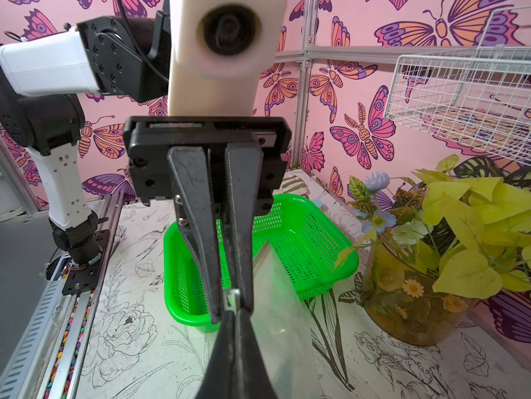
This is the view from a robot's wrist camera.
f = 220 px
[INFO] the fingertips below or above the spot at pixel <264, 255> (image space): Below
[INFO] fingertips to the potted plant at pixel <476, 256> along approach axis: 12.2 cm
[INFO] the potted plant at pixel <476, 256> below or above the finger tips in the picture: Above
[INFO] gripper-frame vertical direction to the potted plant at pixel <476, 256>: Down
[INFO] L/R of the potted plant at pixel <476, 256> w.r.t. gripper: Right
